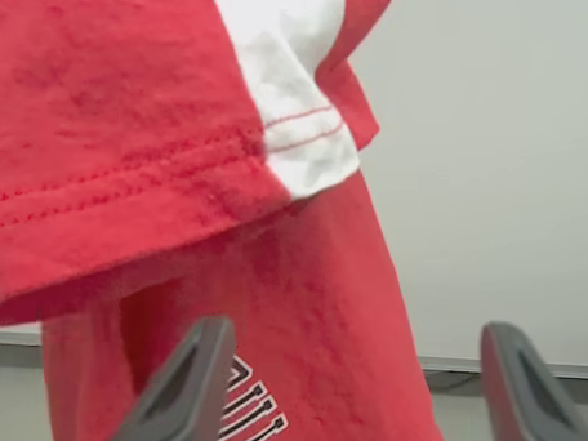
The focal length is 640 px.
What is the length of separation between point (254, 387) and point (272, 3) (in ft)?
0.325

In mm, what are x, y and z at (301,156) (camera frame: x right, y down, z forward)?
(1, -13, 130)

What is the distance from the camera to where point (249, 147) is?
125 mm

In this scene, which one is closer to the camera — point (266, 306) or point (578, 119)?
point (266, 306)

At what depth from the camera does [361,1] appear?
6.14 inches

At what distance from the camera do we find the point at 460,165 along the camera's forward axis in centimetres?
69.0

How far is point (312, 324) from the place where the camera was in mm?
177

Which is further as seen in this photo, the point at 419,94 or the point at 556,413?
the point at 419,94

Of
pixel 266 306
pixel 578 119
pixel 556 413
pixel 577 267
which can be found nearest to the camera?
pixel 556 413

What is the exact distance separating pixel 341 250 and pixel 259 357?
0.124 feet

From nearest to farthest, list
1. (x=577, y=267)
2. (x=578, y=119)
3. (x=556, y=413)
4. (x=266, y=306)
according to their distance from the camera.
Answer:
(x=556, y=413) < (x=266, y=306) < (x=578, y=119) < (x=577, y=267)

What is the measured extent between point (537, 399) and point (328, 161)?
0.226 ft

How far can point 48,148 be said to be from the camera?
0.366 feet

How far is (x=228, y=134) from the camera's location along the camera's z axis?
0.123 metres

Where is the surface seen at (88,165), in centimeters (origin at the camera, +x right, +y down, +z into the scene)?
(-3.5, -0.9, 11.3)

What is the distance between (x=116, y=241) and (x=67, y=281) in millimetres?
10

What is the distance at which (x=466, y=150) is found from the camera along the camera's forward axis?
68.1 cm

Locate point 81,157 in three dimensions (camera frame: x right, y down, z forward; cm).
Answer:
(-3.6, -1.0, 11.3)

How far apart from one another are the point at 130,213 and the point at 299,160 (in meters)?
0.036

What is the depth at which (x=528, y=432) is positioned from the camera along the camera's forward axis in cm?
7.6

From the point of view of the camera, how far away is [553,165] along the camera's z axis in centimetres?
66.7

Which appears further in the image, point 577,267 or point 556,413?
point 577,267
